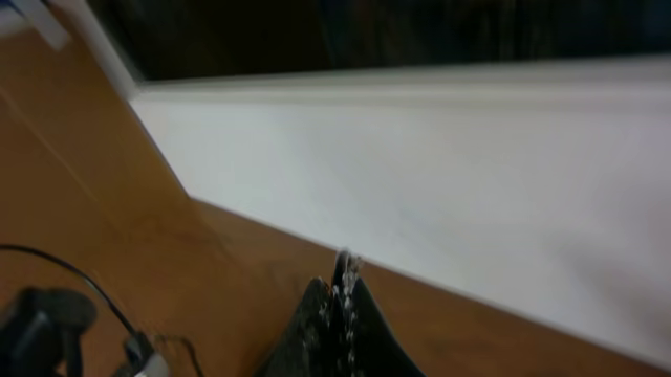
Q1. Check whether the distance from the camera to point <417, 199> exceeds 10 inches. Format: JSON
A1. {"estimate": true}

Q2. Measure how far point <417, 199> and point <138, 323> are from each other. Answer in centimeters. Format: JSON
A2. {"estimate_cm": 66.0}

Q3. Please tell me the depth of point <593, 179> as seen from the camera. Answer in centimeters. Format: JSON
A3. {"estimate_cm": 34.2}

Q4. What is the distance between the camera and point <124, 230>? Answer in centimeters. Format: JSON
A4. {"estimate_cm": 101.7}

